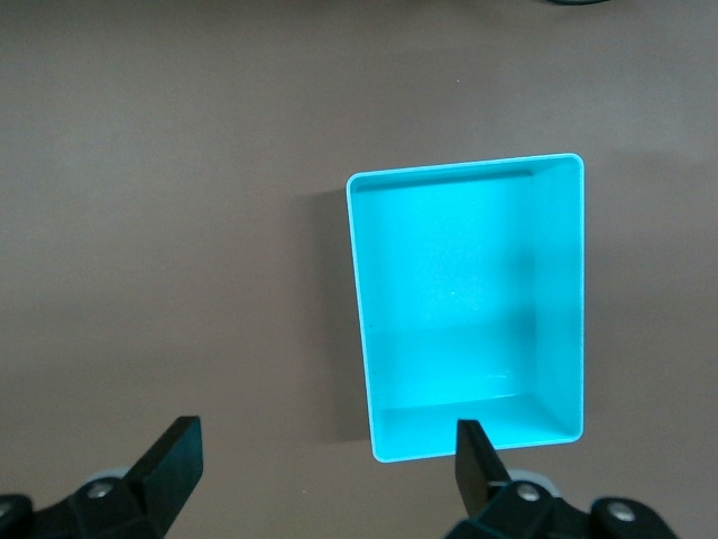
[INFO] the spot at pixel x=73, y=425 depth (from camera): 23 inches.
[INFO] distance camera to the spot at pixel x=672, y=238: 22 inches.
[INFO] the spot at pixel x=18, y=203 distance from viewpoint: 21 inches.
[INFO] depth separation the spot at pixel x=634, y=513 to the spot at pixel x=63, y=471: 19 inches.
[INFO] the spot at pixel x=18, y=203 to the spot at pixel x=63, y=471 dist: 14 inches.
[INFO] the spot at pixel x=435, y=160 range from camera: 21 inches.
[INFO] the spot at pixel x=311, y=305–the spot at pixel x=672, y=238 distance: 19 inches.
